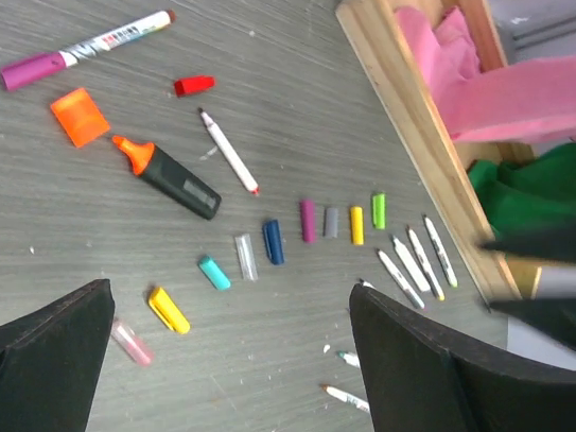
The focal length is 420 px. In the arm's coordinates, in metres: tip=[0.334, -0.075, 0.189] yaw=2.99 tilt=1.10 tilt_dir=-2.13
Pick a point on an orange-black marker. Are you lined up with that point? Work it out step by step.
Orange-black marker: at (153, 166)
Where the gripper would land, going straight down: (79, 279)
Gap right in the image: about 0.042 m
Gap up in the image: about 0.082 m
Image right, in the arm's axes = (cos(yaw), sin(yaw)) = (cos(2.99), sin(2.99)) = (-0.989, 0.151)
Image up, in the arm's axes = (-sin(yaw), cos(yaw)) = (-0.151, -0.989)
Move = gap right * image right + gap up * image up = 0.042 * (-0.989, 0.151) + 0.082 * (-0.151, -0.989) = (-0.054, -0.075) m
Target = tip + move = (0.334, -0.075) + (-0.054, -0.075) = (0.280, -0.150) m
Distance to move = sqrt((-0.054)^2 + (-0.075)^2) = 0.092 m
Lined up (within 0.02 m)? 0.092 >= 0.02, so no
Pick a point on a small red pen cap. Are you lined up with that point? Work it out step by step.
Small red pen cap: at (188, 86)
Where the gripper would land, going straight down: (79, 279)
Gap right in the image: about 0.070 m
Gap up in the image: about 0.149 m
Image right, in the arm's axes = (cos(yaw), sin(yaw)) = (cos(2.99), sin(2.99)) = (-0.989, 0.151)
Image up, in the arm's axes = (-sin(yaw), cos(yaw)) = (-0.151, -0.989)
Move = gap right * image right + gap up * image up = 0.070 * (-0.989, 0.151) + 0.149 * (-0.151, -0.989) = (-0.092, -0.137) m
Target = tip + move = (0.334, -0.075) + (-0.092, -0.137) = (0.242, -0.212) m
Distance to move = sqrt((-0.092)^2 + (-0.137)^2) = 0.165 m
Lined up (within 0.02 m)? 0.165 >= 0.02, so no
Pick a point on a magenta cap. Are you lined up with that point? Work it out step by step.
Magenta cap: at (39, 66)
Where the gripper would land, going straight down: (79, 279)
Gap right in the image: about -0.036 m
Gap up in the image: about 0.134 m
Image right, in the arm's axes = (cos(yaw), sin(yaw)) = (cos(2.99), sin(2.99)) = (-0.989, 0.151)
Image up, in the arm's axes = (-sin(yaw), cos(yaw)) = (-0.151, -0.989)
Move = gap right * image right + gap up * image up = -0.036 * (-0.989, 0.151) + 0.134 * (-0.151, -0.989) = (0.015, -0.138) m
Target = tip + move = (0.334, -0.075) + (0.015, -0.138) = (0.349, -0.213) m
Distance to move = sqrt(0.015^2 + (-0.138)^2) = 0.139 m
Lined up (within 0.02 m)? 0.139 >= 0.02, so no
